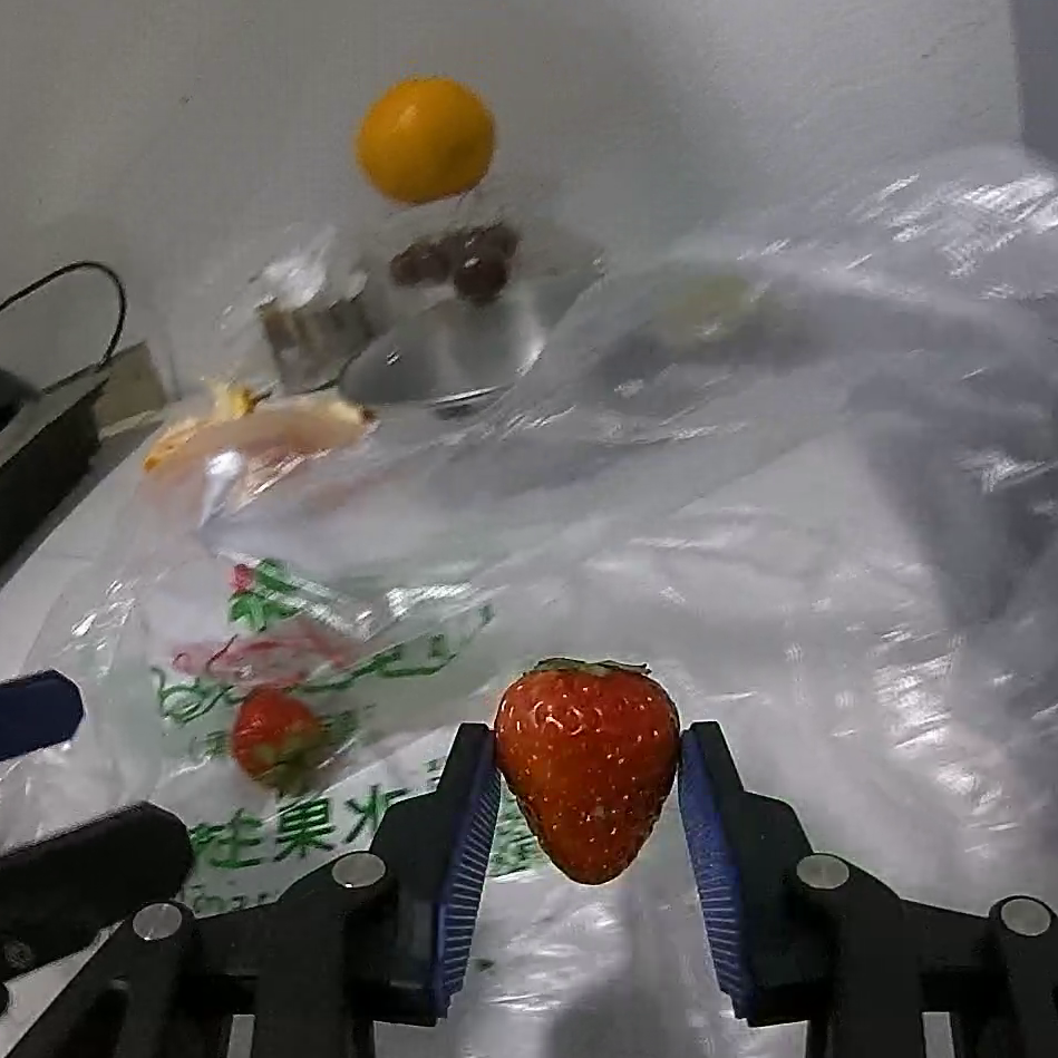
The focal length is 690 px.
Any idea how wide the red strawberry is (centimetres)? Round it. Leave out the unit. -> 3
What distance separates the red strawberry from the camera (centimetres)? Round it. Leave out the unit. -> 11
